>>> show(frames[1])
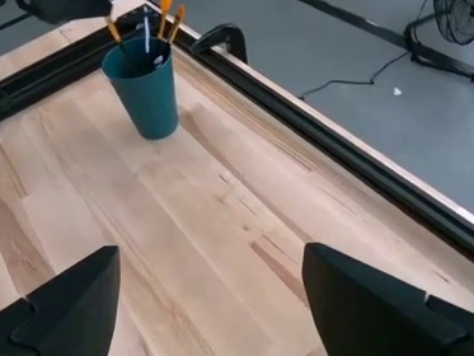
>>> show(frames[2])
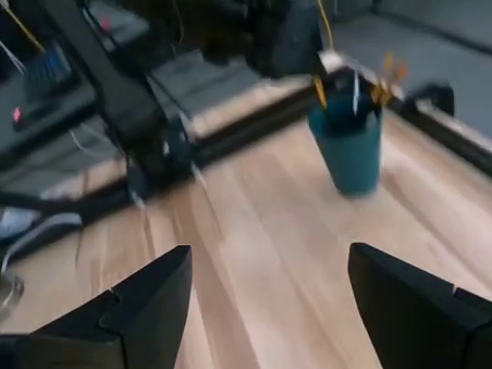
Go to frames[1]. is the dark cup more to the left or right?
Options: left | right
left
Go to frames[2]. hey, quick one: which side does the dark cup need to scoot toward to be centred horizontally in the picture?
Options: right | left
left
